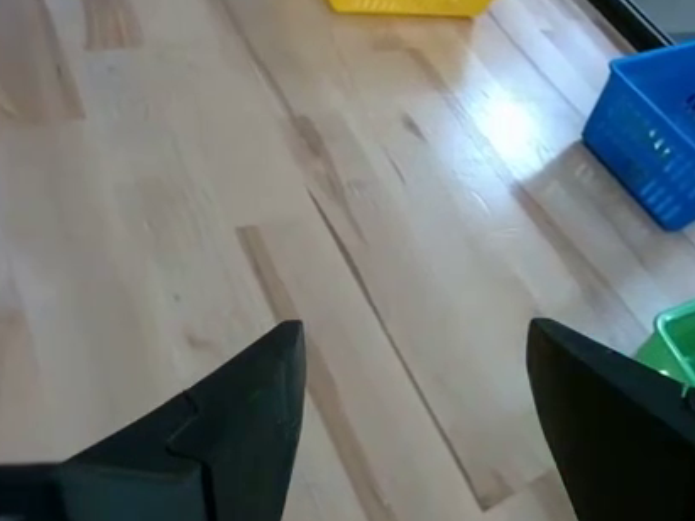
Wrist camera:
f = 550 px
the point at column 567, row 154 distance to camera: 36 cm
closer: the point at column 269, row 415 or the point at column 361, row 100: the point at column 269, row 415
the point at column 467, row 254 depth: 29 cm
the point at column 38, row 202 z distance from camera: 24 cm
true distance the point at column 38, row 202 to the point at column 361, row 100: 18 cm
